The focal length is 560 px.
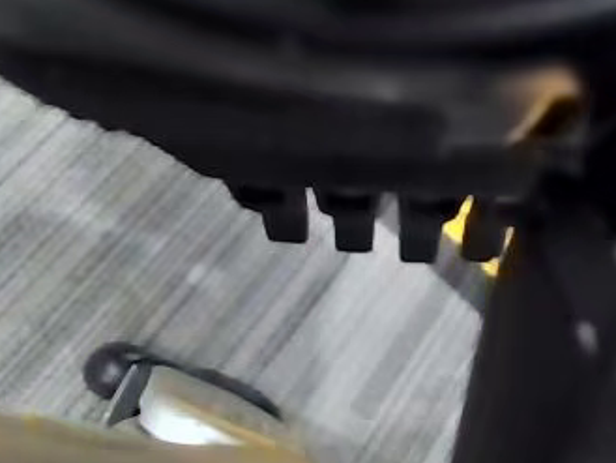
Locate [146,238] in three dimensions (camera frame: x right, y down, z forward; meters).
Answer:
(-0.163, 0.011, 0.609)

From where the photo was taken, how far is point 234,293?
614mm

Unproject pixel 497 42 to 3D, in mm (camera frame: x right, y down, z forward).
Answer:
(16, -16, 49)

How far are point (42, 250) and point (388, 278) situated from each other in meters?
0.36

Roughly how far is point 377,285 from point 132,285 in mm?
264

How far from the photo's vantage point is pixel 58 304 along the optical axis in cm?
58.0

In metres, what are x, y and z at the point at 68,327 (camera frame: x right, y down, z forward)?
(-0.233, 0.096, 0.577)

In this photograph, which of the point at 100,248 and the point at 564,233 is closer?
the point at 564,233

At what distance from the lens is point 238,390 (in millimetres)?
591

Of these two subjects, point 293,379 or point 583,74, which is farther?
point 293,379

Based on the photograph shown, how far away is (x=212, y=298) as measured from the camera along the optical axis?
1.993ft

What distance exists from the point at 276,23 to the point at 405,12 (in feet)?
0.03

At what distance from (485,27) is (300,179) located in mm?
24

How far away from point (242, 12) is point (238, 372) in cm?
57.4

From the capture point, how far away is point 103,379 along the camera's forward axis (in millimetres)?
562

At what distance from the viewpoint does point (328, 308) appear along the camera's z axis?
630 millimetres

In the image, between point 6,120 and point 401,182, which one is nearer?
point 401,182

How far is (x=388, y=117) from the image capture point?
0.178 ft

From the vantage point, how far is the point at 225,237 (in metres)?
0.62

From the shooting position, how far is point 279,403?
0.59m
